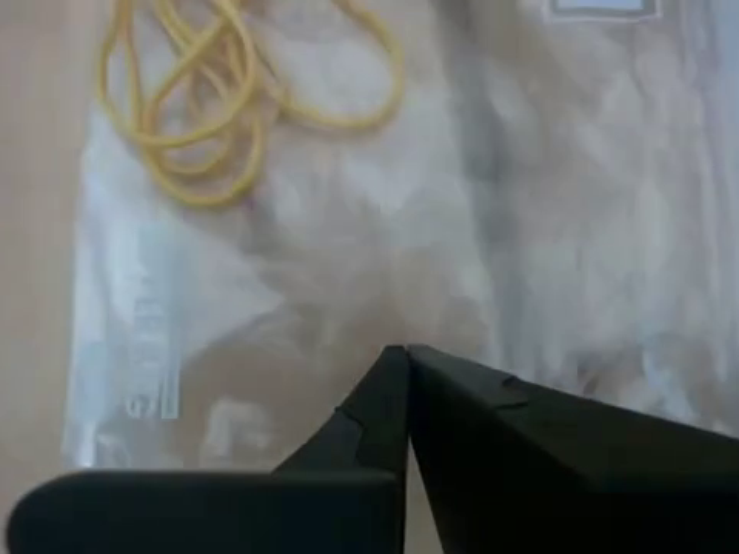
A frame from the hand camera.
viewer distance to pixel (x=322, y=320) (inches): 4
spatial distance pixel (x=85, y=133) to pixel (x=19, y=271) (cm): 4
